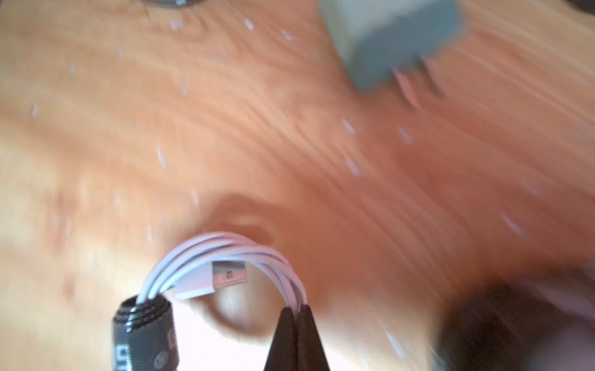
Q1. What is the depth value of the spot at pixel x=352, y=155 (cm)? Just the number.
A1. 11.8

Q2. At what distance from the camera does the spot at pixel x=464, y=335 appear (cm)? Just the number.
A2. 11.0

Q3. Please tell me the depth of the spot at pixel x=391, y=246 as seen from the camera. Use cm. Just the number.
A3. 11.4

